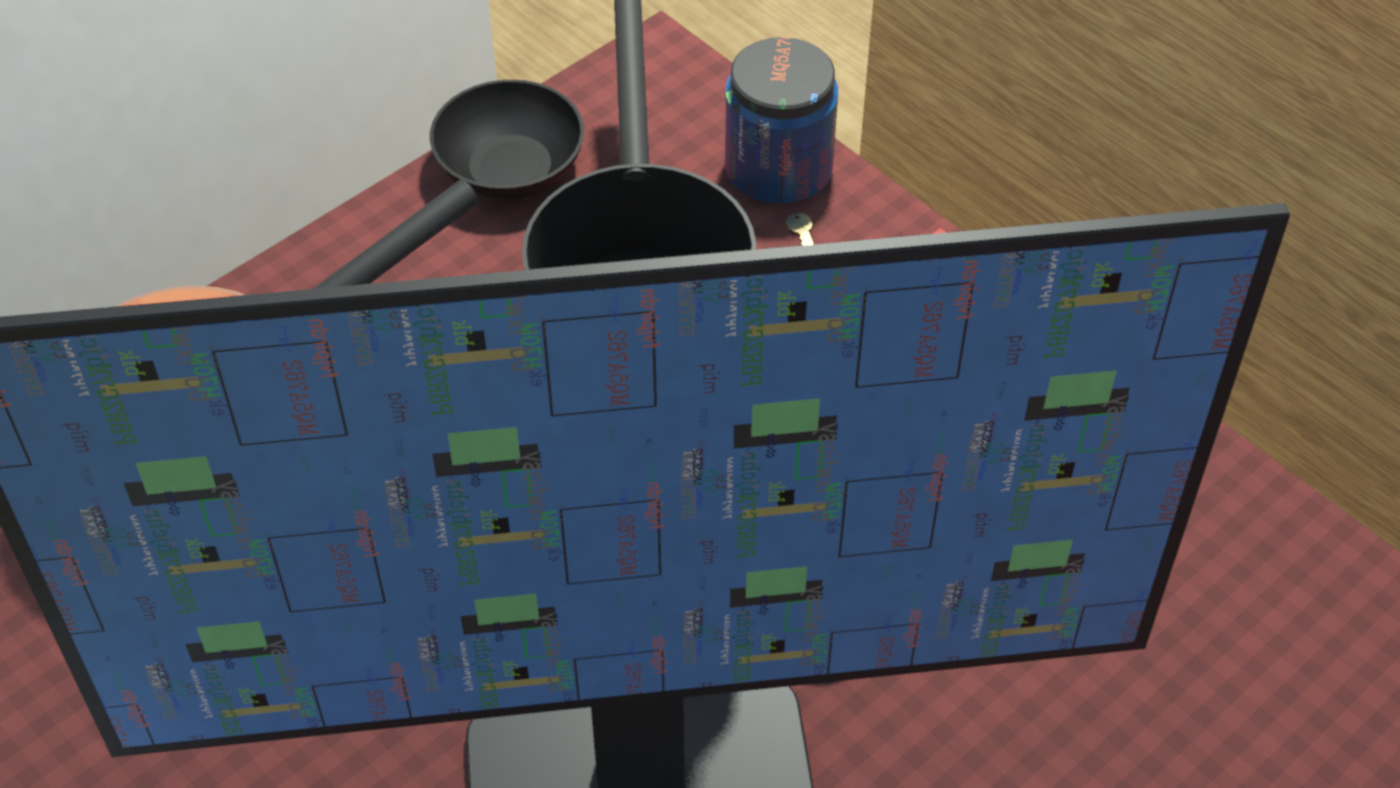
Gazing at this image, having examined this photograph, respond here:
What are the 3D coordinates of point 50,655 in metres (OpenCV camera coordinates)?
(-0.439, 0.177, 1.358)

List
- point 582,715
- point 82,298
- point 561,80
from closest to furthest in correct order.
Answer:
point 582,715 < point 561,80 < point 82,298

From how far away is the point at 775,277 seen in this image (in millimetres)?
892

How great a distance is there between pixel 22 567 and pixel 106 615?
5.8 cm

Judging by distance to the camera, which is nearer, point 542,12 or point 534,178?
point 534,178

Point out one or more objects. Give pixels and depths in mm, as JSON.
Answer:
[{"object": "jar", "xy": [780, 120], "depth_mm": 1546}, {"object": "key", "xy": [800, 227], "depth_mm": 1599}]

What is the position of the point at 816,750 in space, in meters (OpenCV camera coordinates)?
(0.076, 0.233, 1.314)

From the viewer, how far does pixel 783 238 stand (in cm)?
159.5

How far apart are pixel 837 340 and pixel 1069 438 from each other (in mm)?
156

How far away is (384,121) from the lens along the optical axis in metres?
2.029

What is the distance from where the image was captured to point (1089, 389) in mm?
985

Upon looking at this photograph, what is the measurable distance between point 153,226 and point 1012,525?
108.6cm

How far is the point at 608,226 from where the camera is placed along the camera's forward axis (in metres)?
1.554

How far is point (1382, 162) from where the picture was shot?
5.334ft

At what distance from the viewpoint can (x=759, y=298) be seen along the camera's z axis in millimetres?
902

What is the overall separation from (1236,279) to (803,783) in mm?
501

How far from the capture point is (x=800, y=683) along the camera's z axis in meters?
1.178

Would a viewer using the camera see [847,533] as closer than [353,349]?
No
